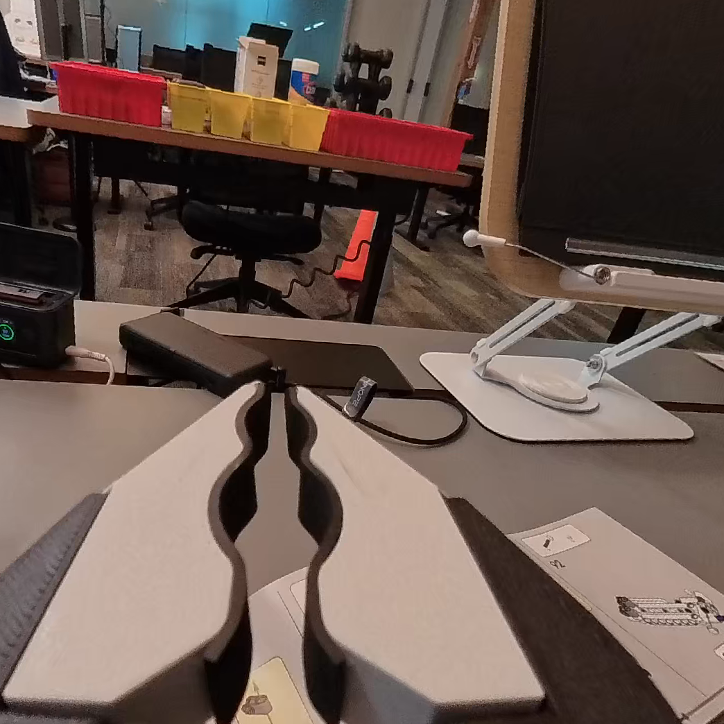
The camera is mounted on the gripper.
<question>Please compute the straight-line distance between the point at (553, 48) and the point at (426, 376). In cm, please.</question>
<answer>~26.6 cm</answer>
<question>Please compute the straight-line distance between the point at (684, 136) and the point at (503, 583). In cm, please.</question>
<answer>~44.5 cm</answer>
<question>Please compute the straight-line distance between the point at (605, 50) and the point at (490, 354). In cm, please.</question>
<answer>~23.4 cm</answer>
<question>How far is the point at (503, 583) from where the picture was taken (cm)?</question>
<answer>~7.9 cm</answer>
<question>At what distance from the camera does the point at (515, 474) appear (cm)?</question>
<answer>~42.3 cm</answer>
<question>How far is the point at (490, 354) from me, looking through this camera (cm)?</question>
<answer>~54.9 cm</answer>
